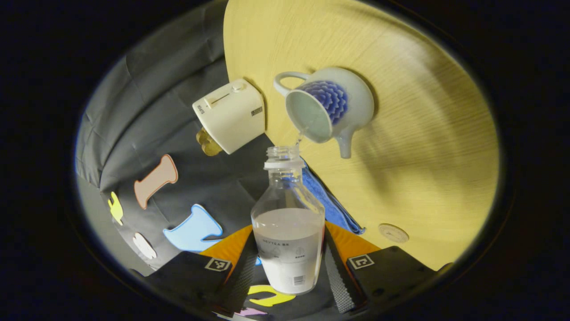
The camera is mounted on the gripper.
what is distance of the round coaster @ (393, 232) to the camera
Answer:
22.9 cm
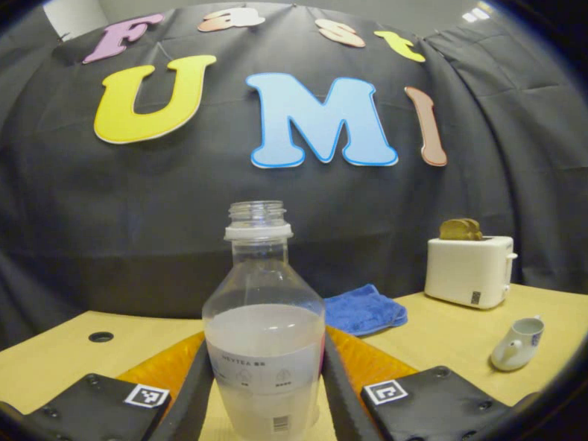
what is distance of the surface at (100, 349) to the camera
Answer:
28.1 cm
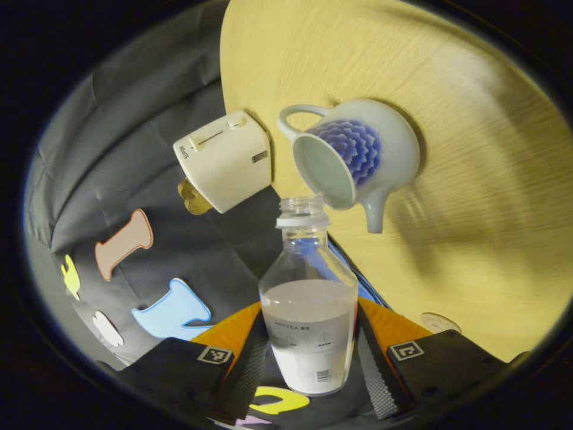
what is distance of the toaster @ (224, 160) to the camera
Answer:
29.0 cm
